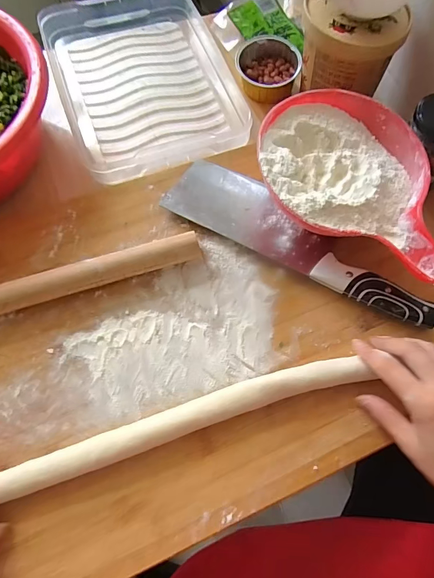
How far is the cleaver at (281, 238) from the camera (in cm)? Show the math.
Edges: (177, 181), (433, 311)
Actual span ≈ 30.3 cm
Apparent span = √((433 - 177)² + (311 - 181)²) = 287 px
Focal length ≈ 370 px
Depth = focal length × actual span / apparent span = 370 × 30.3 / 287 = 39.1 cm
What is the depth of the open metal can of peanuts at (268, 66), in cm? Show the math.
Edges: (268, 35), (268, 104)
Actual span ≈ 8.9 cm
Apparent span = 104 - 35 = 69 px
Depth = focal length × actual span / apparent span = 370 × 8.9 / 69 = 47.7 cm
